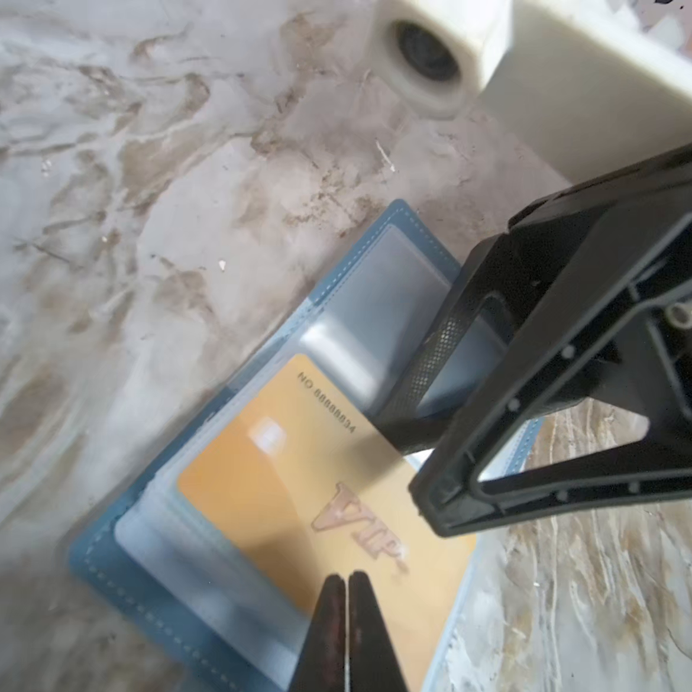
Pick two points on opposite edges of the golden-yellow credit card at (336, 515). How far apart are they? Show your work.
Actual size ≈ 8.4 cm
Endpoints: (236, 417), (445, 622)
Size in the image = √((445 − 236)² + (622 − 417)²) = 293 px
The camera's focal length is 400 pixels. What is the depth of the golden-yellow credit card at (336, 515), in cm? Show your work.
Distance from the camera = focal length × actual size / size in the image = 400 × 8.4 / 293 = 11.5 cm
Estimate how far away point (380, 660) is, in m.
0.068
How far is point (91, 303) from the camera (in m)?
0.120
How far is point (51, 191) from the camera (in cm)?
12.5
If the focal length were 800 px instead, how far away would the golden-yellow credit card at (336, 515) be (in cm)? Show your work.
Distance from the camera = focal length × actual size / size in the image = 800 × 8.4 / 293 = 22.9 cm
